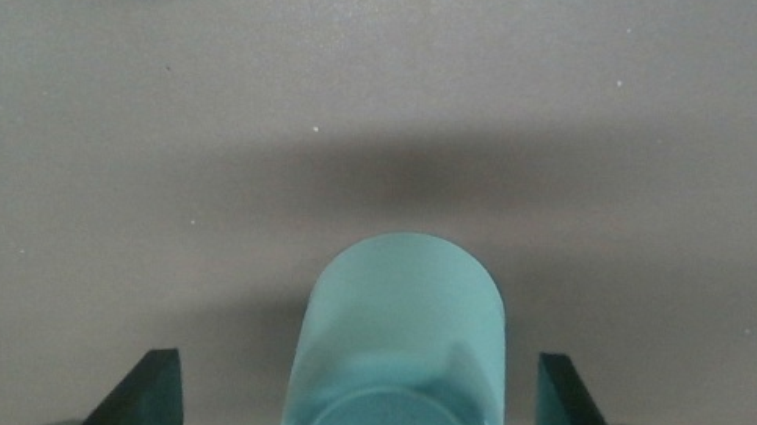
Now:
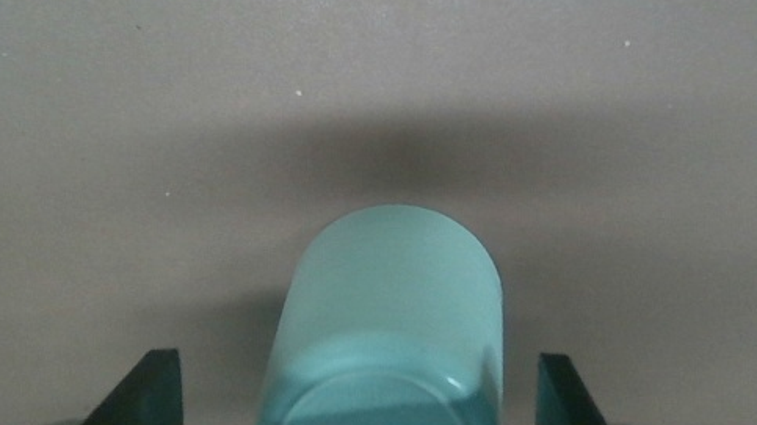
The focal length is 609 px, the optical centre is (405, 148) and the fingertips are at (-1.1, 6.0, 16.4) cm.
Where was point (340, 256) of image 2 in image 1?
[356, 280]
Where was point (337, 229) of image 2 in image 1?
[352, 254]
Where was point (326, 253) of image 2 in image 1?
[342, 277]
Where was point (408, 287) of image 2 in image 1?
[419, 310]
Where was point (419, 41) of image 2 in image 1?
[427, 81]
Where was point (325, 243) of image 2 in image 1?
[340, 268]
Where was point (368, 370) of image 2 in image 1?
[380, 386]
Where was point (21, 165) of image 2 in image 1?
[56, 194]
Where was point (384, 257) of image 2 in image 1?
[397, 282]
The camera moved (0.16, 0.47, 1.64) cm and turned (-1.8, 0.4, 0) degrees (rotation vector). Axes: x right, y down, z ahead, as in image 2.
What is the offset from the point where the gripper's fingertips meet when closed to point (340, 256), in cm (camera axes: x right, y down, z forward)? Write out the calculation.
In image 1: (356, 280)
Lens distortion: small, but there's too little parallax to triangulate reliably
Estimated depth: about 17.0 cm
Right of the camera = (x - centre x) * depth / focal length = (340 - 405) * 17.0 / 609 = -1.8 cm
Down from the camera = (y - centre y) * depth / focal length = (256 - 148) * 17.0 / 609 = 3.0 cm
Offset = (right, down, depth) - fingertips = (-1.8, 3.0, 17.0) - (-1.1, 6.0, 16.4) = (-0.7, -3.0, 0.6) cm
Between the fingers? no
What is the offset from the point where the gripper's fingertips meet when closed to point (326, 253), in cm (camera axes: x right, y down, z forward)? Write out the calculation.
In image 1: (342, 277)
Lens distortion: small
Corrected for the turn = (342, 277) rotated by (1.8, -0.4, 0) degrees = (338, 257)
Shift in x = 338 - 326 = 12 px
Pixels from centre = 338 - 405 = -67 px
Depth = (focal length * move right - pixels from centre * move ahead) / shift = (609 * 0.16 - (-67) * 1.64) / 12 = (97.44 - (-109.88)) / 12 = 207.32 / 12 = 17.3 cm
Right of the camera = (x - centre x) * depth / focal length = (326 - 405) * 17.3 / 609 = -2.2 cm
Down from the camera = (y - centre y) * depth / focal length = (253 - 148) * 17.3 / 609 = 3.0 cm
Offset = (right, down, depth) - fingertips = (-2.2, 3.0, 17.3) - (-1.1, 6.0, 16.4) = (-1.1, -3.0, 0.9) cm
Between the fingers? no
